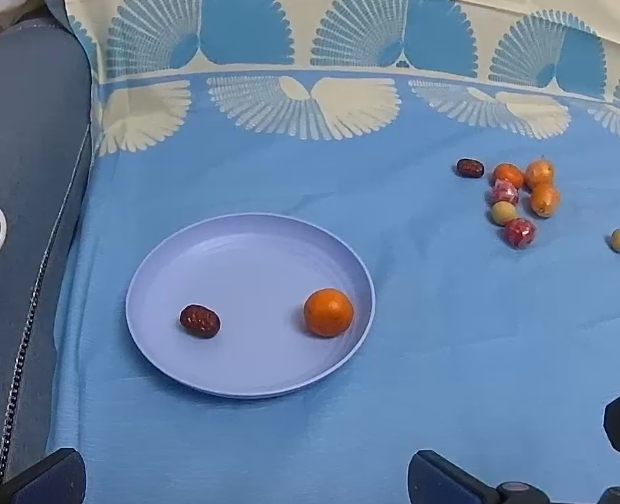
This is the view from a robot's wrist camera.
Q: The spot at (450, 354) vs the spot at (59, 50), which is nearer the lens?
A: the spot at (450, 354)
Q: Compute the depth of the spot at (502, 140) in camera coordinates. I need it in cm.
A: 65.1 centimeters
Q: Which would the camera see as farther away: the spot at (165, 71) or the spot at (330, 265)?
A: the spot at (165, 71)
